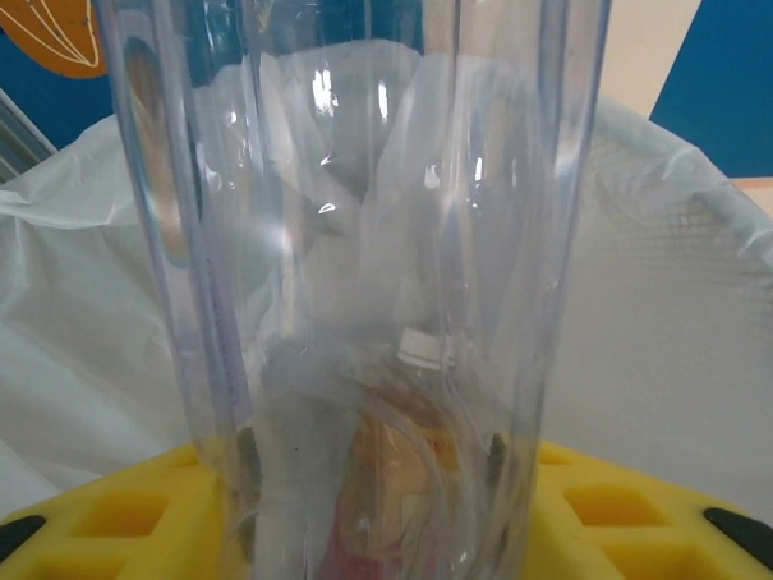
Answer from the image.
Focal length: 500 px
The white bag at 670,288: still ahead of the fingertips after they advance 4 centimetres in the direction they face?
yes
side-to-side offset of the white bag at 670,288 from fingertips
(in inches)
right: 3.5 inches
